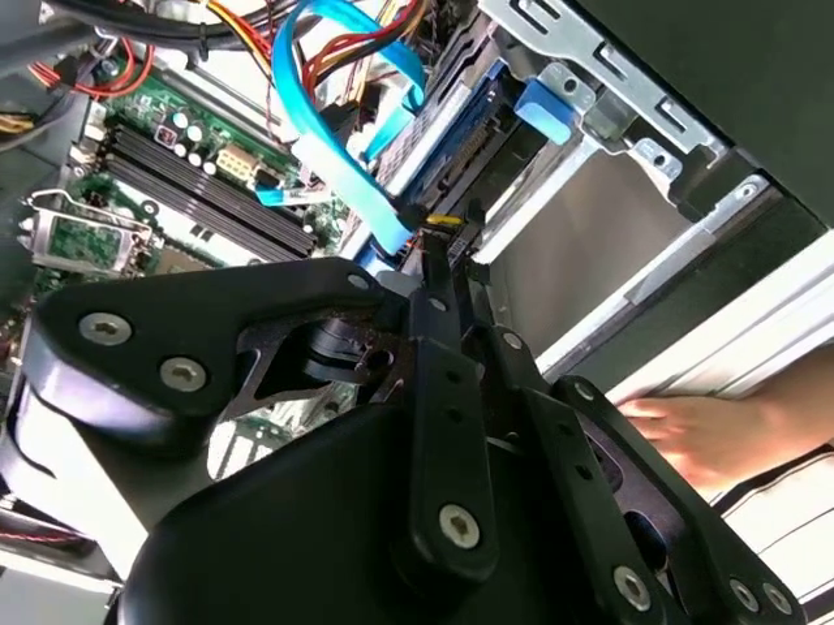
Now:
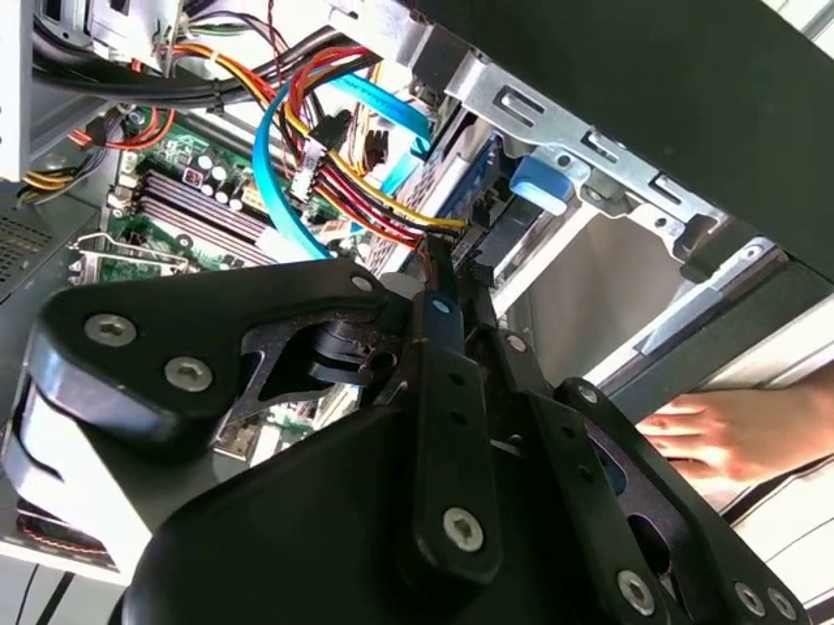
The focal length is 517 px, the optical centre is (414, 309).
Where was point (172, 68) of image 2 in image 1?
[156, 8]
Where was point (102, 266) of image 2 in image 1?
[56, 228]
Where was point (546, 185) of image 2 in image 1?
[552, 108]
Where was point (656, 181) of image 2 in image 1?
[662, 105]
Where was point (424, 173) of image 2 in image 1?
[415, 125]
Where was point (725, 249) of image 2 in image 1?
[721, 187]
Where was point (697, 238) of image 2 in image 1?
[695, 175]
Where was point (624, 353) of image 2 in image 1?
[614, 303]
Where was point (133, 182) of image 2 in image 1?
[100, 135]
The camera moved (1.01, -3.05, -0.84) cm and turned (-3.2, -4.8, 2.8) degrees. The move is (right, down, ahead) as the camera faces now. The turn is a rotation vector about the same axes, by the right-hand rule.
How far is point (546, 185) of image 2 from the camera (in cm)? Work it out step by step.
Match in image 1: (552, 108)
Lens distortion: small
With the camera's turn undone = (552, 108) rotated by (3.2, 4.8, -2.8) degrees = (592, 60)
Parallax in y = 60 - 185 = -125 px
Pixels from centre = 60 - 309 = -249 px
Depth = (focal length * move down - pixels from centre * move ahead) / parallax = (517 * (-3.05) - (-249) * (-0.84)) / (-125) = (-1576.85 - 209.16) / (-125) = -1786.01 / (-125) = 14.3 cm
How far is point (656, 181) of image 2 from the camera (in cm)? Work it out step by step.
Match in image 1: (662, 105)
Lens distortion: small
With the camera's turn undone = (662, 105) rotated by (3.2, 4.8, -2.8) degrees = (713, 47)
Parallax in y = 47 - 181 = -134 px
Pixels from centre = 47 - 309 = -262 px
Depth = (focal length * move down - pixels from centre * move ahead) / parallax = (517 * (-3.05) - (-262) * (-0.84)) / (-134) = (-1576.85 - 220.08) / (-134) = -1796.93 / (-134) = 13.4 cm
